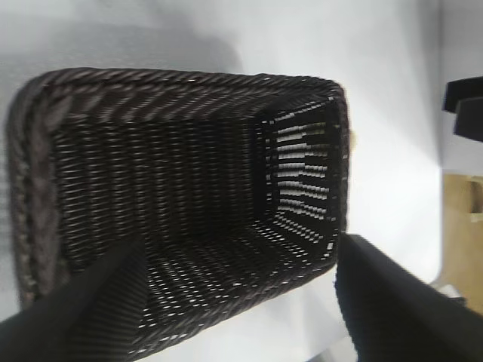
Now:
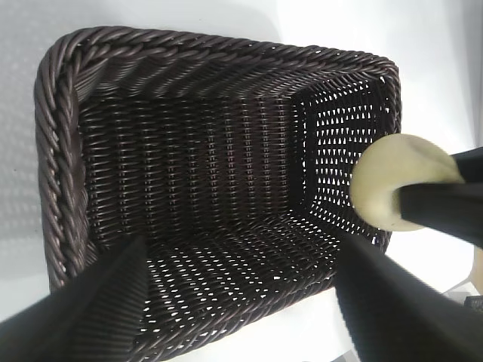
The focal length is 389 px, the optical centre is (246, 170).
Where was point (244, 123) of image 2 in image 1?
[209, 142]
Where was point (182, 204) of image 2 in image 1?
[150, 219]
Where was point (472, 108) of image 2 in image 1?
[429, 119]
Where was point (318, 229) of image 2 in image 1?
[281, 238]
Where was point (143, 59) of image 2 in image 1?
[105, 93]
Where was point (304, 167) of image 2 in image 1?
[267, 181]
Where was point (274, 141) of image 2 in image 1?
[238, 157]
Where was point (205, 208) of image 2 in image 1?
[174, 222]
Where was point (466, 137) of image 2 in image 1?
[426, 146]
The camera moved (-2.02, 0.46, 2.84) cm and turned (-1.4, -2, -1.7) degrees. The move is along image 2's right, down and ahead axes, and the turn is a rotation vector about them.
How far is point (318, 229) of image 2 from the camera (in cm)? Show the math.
Match in image 1: (281, 238)
Lens distortion: small
Without the rotation = (281, 238) rotated by (1.4, 2, 1.7) degrees = (293, 230)
Shift in x = 293 - 318 = -25 px
Pixels from centre = 293 - 246 = 47 px
Depth = (focal length * move right - pixels from centre * move ahead) / shift = (389 * (-2.02) - 47 * 2.84) / (-25) = (-785.78 - 133.48) / (-25) = -919.26 / (-25) = 36.8 cm
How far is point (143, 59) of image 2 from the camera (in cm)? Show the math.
Match in image 1: (105, 93)
Lens distortion: small
Without the rotation = (105, 93) rotated by (1.4, 2, 1.7) degrees = (122, 80)
Shift in x = 122 - 143 = -21 px
Pixels from centre = 122 - 246 = -124 px
Depth = (focal length * move right - pixels from centre * move ahead) / shift = (389 * (-2.02) - (-124) * 2.84) / (-21) = (-785.78 - (-352.16)) / (-21) = -433.62 / (-21) = 20.6 cm
